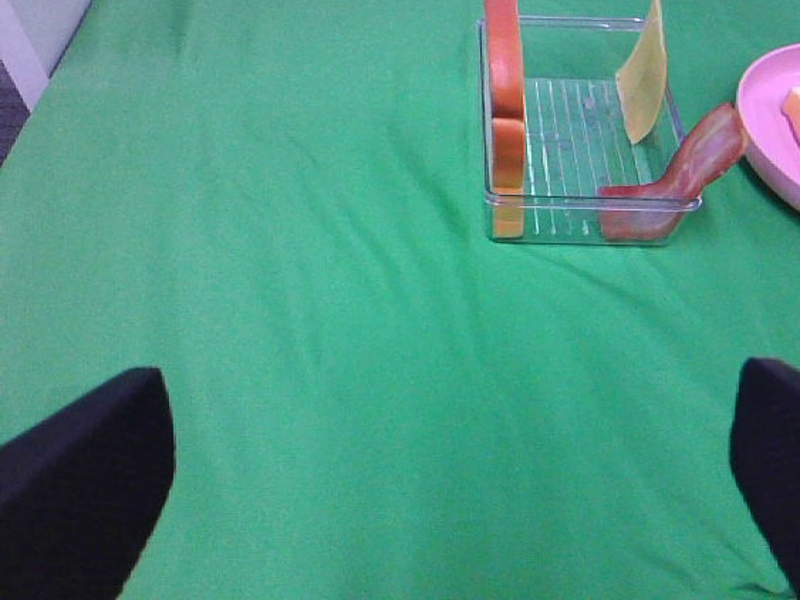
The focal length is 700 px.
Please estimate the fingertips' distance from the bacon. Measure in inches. 13.5 inches
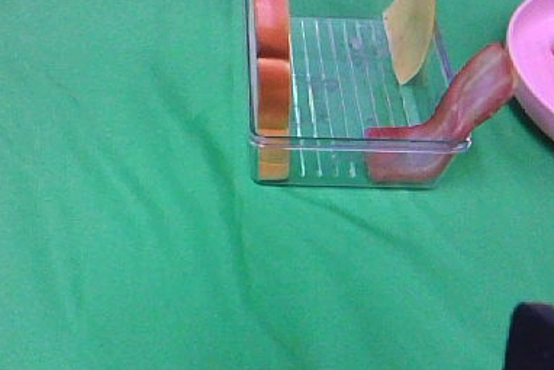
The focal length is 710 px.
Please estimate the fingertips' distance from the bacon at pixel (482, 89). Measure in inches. 13.5 inches
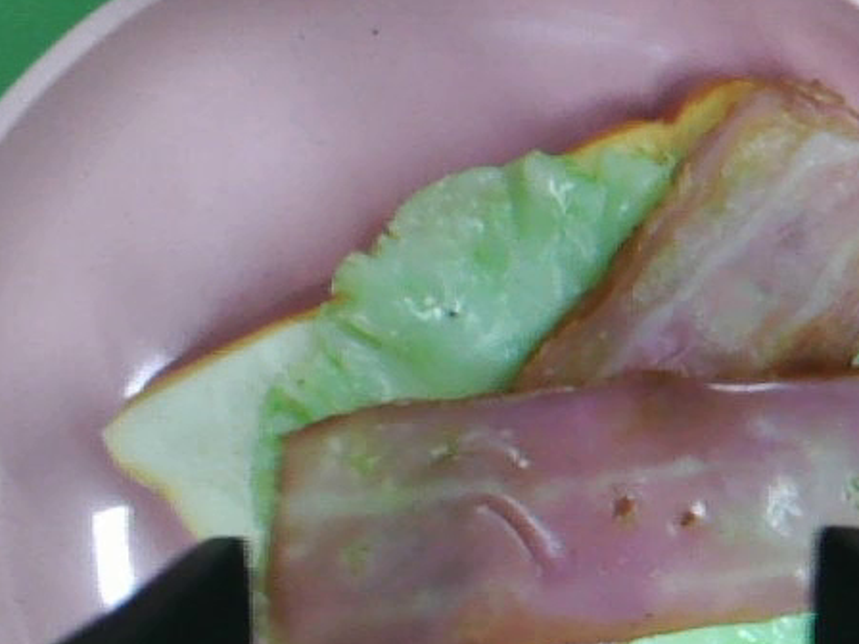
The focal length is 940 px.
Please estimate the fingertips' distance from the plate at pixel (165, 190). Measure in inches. 3.7 inches
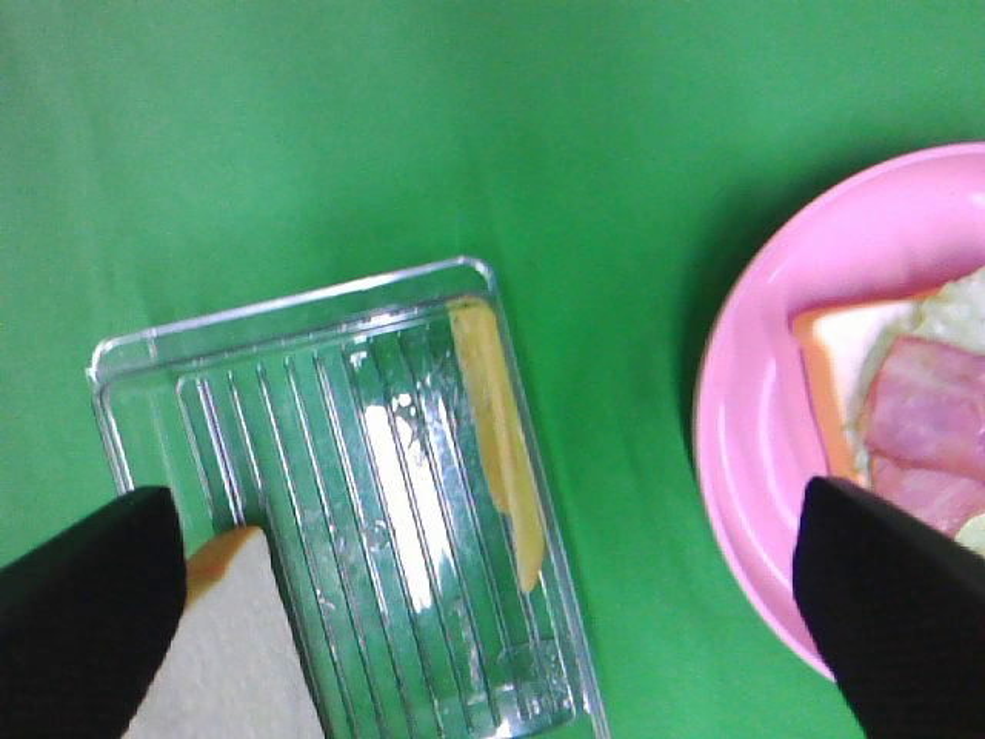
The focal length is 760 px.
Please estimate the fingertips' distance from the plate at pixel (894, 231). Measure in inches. 9.2 inches
